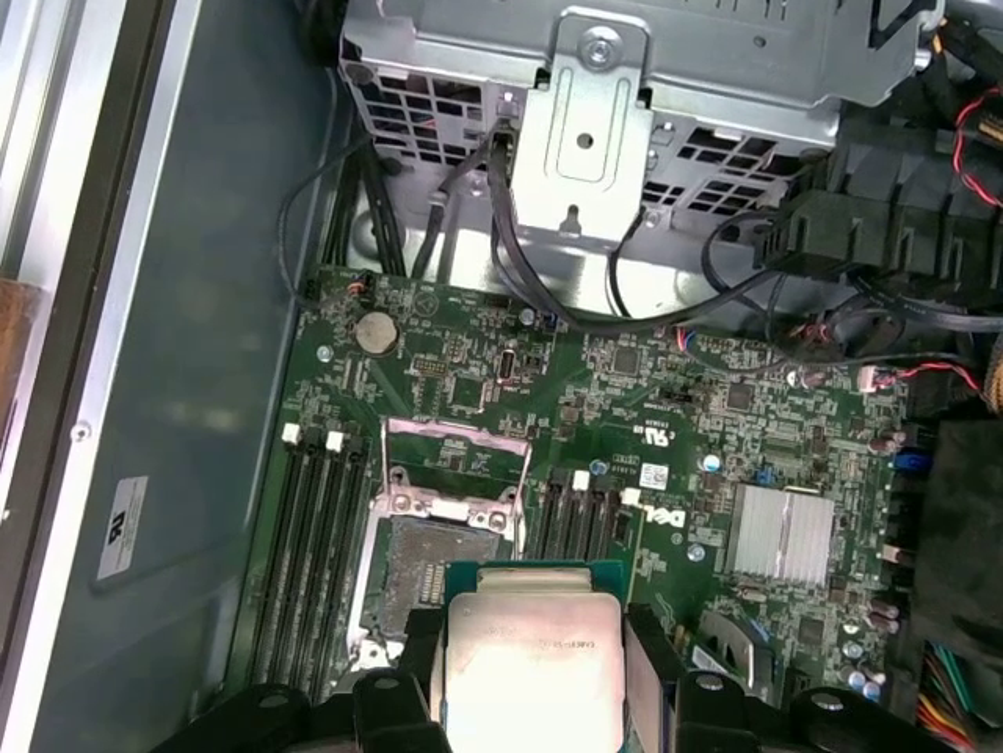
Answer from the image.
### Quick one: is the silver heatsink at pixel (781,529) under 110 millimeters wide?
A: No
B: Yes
B

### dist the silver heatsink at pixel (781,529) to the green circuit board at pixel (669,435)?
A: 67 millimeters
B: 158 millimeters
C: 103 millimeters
A

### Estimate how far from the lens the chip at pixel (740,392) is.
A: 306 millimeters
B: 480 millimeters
A

